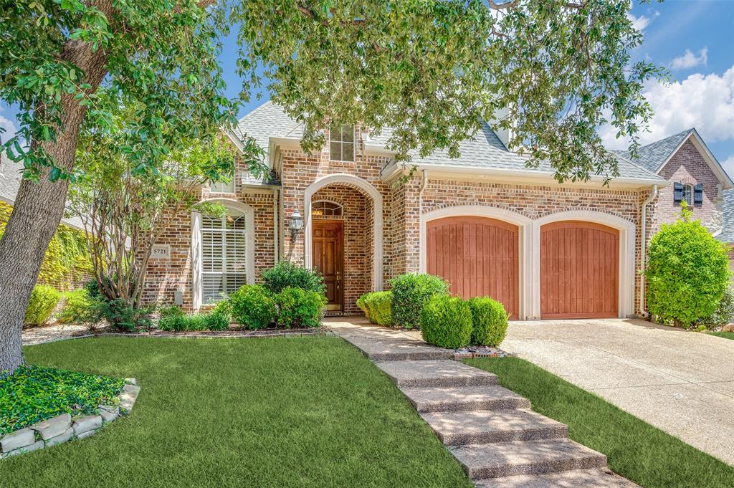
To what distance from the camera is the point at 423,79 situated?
568 cm

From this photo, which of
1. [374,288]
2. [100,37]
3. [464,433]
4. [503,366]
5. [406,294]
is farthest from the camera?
[374,288]

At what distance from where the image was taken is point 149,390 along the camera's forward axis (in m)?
4.36

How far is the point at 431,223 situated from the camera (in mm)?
9211

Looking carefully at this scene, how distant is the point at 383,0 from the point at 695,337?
8457 millimetres

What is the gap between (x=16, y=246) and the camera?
3.92 m

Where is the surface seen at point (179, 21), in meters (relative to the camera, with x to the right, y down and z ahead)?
(-1.69, -2.00, 3.63)

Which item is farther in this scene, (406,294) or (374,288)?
(374,288)

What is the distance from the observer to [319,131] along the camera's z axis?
9.30 meters

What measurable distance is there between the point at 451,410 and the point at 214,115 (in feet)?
12.5

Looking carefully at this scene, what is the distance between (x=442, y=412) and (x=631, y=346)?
15.6 feet

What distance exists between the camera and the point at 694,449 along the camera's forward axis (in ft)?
11.2

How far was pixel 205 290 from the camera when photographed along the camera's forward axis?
9992 mm

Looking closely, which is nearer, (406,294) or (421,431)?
(421,431)

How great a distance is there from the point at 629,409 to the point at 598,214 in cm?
679

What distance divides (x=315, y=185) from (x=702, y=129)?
18.2 meters

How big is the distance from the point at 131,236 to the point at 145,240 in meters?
1.10

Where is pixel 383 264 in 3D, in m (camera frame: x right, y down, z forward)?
(0.40, 0.50, 9.62)

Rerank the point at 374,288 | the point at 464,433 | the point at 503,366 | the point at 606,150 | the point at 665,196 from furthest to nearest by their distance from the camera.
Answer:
the point at 665,196
the point at 374,288
the point at 606,150
the point at 503,366
the point at 464,433

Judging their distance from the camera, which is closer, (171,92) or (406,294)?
(171,92)

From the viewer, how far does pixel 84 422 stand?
3.45 metres

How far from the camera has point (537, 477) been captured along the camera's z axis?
10.2 feet

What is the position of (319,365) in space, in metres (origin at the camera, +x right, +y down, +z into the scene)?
(-0.61, 1.56, 5.19)
